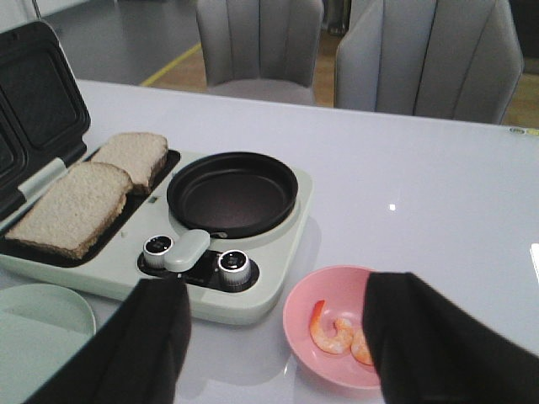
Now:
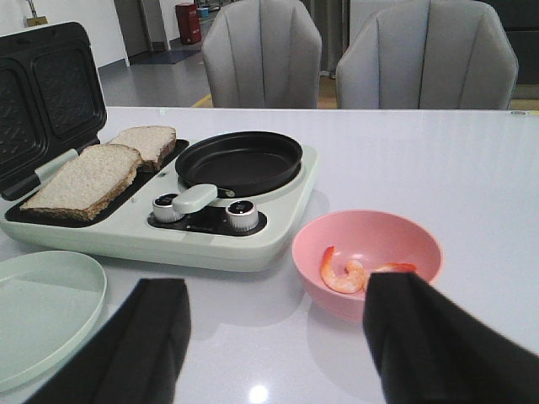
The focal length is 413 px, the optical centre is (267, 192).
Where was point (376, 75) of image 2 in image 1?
[376, 59]
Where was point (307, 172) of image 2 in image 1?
[302, 208]
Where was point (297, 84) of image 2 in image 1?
[294, 53]
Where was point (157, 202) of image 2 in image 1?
[147, 247]
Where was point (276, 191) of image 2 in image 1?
[269, 233]
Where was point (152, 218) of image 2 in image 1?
[142, 260]
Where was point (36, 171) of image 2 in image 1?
[20, 187]
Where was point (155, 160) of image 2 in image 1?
[146, 183]
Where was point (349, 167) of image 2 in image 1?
[344, 188]
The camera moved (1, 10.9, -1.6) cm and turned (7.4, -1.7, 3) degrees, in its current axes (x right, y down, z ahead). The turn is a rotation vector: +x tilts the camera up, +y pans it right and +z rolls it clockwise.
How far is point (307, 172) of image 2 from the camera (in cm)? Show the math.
Match in image 1: (302, 208)
Lens distortion: small
Corrected for the turn = (302, 208) rotated by (-7.4, 1.7, -3) degrees = (317, 260)
Shift in y = 260 - 172 = 88 px
Pixels from centre = 260 - 192 = 68 px
Depth = (focal length * move down - pixels from centre * move ahead) / shift = (413 * 10.9 - 68 * (-1.6)) / 88 = (4501.7 - (-108.8)) / 88 = 4610.5 / 88 = 52.4 cm
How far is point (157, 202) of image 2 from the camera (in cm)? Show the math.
Match in image 1: (147, 247)
Lens distortion: small
Corrected for the turn = (147, 247) rotated by (-7.4, 1.7, -3) degrees = (162, 308)
Shift in y = 308 - 202 = 106 px
Pixels from centre = 308 - 192 = 116 px
Depth = (focal length * move down - pixels from centre * move ahead) / shift = (413 * 10.9 - 116 * (-1.6)) / 106 = (4501.7 - (-185.6)) / 106 = 4687.3 / 106 = 44.2 cm
